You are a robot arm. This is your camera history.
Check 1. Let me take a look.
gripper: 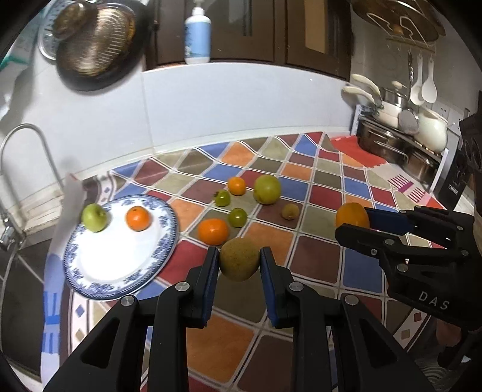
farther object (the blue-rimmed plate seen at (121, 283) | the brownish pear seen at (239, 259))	the blue-rimmed plate
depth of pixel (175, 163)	412 mm
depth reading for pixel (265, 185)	298 mm
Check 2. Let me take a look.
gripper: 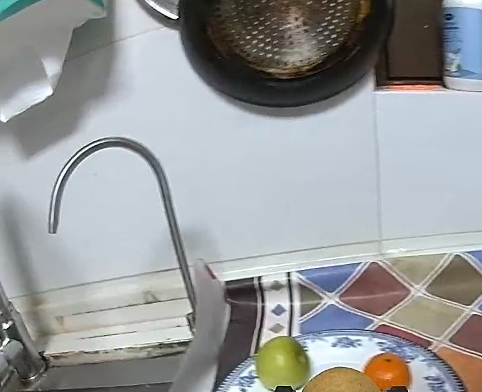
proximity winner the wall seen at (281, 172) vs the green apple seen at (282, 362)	the green apple
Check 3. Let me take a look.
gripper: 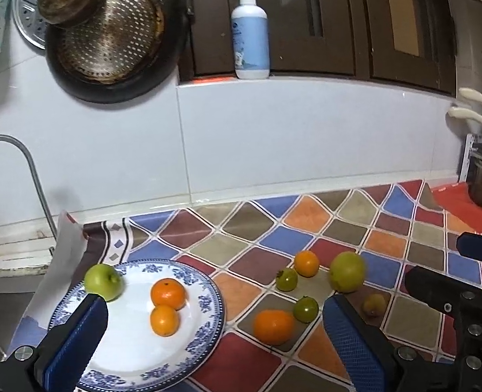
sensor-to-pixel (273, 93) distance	434 mm
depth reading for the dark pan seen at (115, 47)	315 mm
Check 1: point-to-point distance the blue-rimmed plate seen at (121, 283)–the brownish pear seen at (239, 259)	181 mm
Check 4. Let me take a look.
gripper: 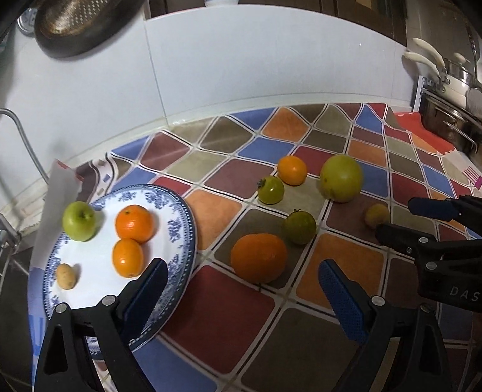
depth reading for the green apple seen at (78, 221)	167 mm
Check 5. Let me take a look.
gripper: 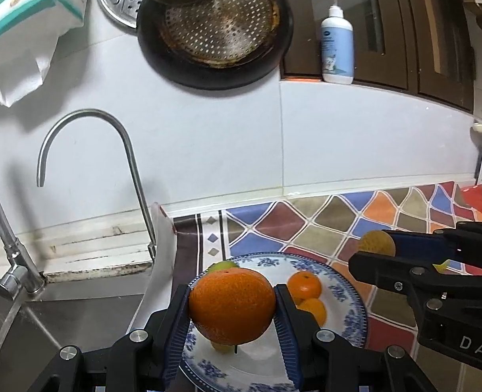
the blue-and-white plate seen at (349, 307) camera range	236 mm
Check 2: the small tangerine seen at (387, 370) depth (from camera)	276 mm
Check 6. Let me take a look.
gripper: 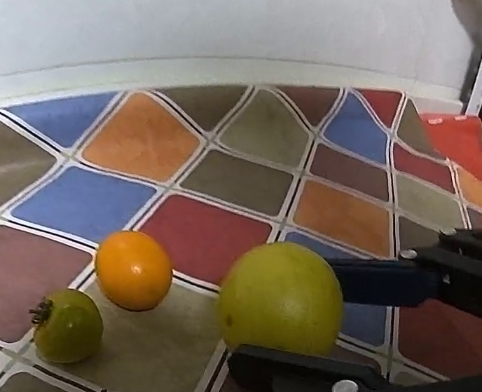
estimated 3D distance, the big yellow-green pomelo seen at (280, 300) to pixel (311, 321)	14 mm
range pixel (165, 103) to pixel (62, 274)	163 mm
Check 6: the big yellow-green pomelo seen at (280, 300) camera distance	144 mm
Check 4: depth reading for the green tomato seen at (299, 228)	152 mm
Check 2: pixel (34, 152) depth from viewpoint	481 mm
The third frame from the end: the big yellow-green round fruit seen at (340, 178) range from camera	171 mm
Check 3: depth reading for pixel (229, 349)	246 mm
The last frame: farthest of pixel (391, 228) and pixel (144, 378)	pixel (391, 228)
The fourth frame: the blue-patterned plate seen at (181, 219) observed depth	184 mm
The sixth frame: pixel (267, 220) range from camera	270 mm
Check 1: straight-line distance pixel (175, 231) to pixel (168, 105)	289 mm
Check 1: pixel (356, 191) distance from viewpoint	358 mm
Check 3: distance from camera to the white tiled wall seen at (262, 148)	468 mm
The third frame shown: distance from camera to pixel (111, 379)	195 mm
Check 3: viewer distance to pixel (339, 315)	91 mm
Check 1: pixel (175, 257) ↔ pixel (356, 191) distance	388 mm
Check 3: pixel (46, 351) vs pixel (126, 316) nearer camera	pixel (46, 351)
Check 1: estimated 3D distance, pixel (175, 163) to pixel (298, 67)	496 mm
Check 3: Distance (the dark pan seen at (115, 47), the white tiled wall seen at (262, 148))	289 mm
